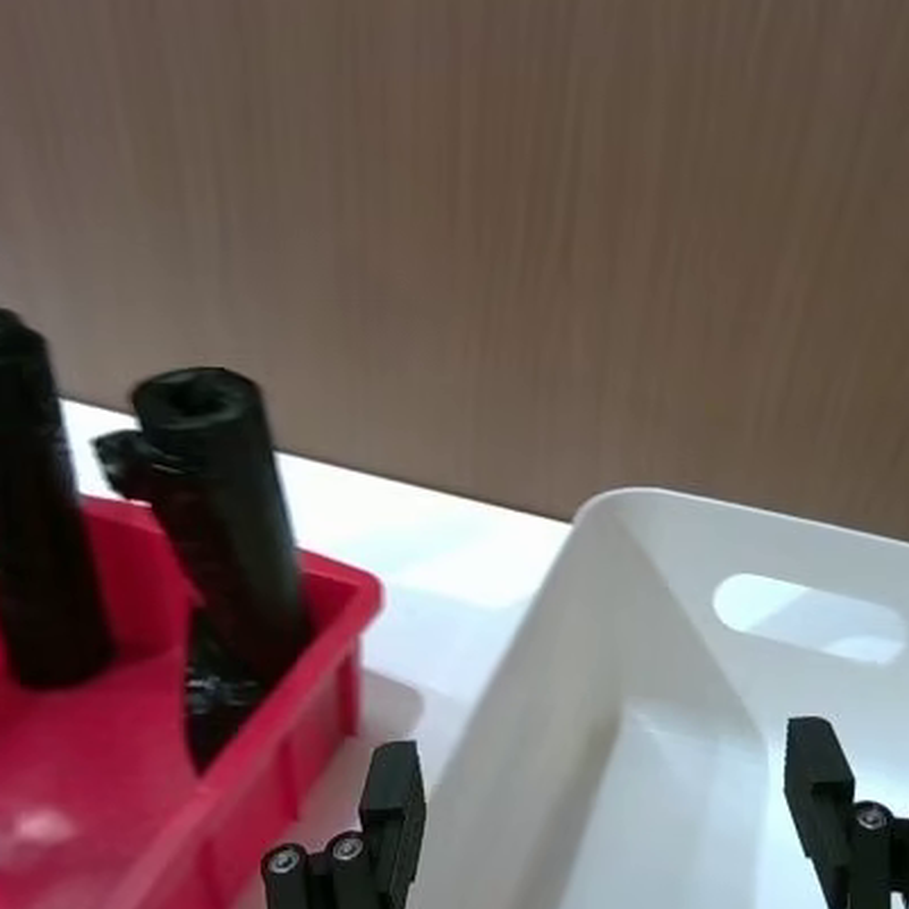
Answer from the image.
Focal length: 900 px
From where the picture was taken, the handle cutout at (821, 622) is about 37.1 cm away.
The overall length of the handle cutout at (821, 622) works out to 8.0 cm.
